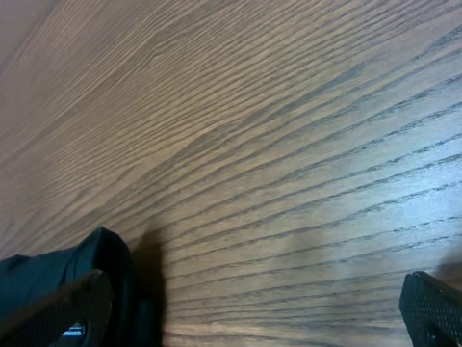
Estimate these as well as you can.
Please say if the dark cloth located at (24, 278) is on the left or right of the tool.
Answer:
Left
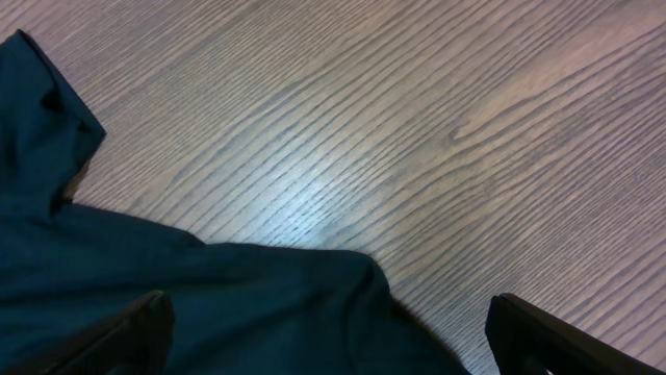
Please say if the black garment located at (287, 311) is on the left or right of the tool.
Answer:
Left
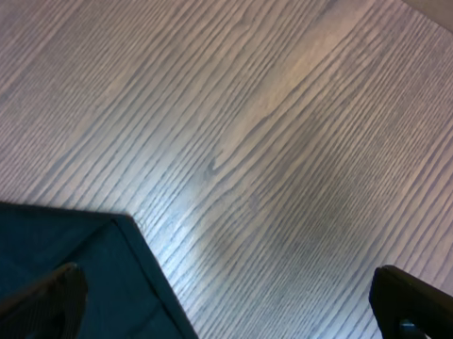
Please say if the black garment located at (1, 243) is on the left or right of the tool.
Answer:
Left
